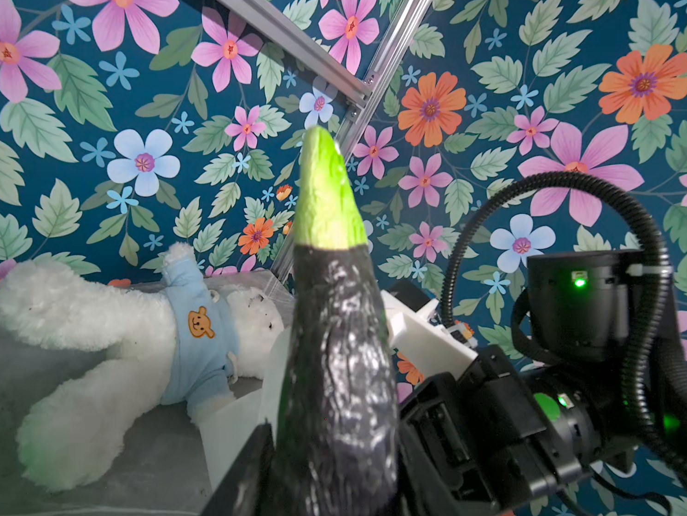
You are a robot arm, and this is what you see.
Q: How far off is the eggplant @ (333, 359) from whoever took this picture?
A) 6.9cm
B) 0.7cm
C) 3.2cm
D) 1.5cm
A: A
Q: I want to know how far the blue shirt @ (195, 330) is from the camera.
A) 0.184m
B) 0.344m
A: B
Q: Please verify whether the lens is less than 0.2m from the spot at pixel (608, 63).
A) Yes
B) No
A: B
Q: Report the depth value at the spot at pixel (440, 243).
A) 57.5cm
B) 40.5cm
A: A
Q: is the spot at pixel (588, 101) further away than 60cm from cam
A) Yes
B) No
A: B
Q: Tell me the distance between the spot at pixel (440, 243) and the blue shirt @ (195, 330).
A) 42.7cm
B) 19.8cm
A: A
